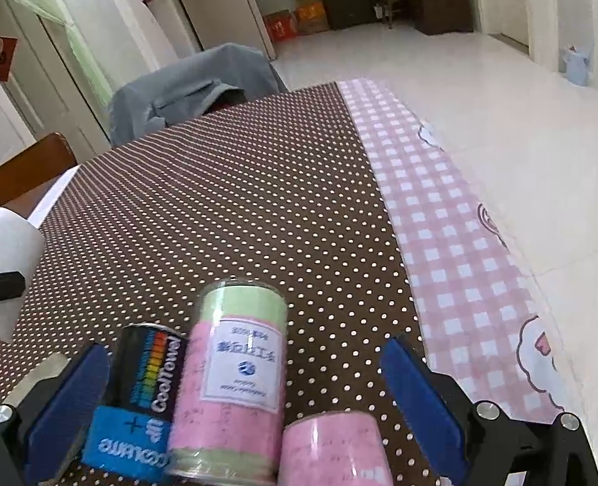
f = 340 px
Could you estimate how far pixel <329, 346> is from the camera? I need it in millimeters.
245 millimeters
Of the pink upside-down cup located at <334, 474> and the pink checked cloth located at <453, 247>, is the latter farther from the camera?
yes
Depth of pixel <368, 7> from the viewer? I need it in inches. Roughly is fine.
142 inches
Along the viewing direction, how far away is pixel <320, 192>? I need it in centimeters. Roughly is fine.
37 centimeters
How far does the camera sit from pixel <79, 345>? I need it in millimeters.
294 millimeters
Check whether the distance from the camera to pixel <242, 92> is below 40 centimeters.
no
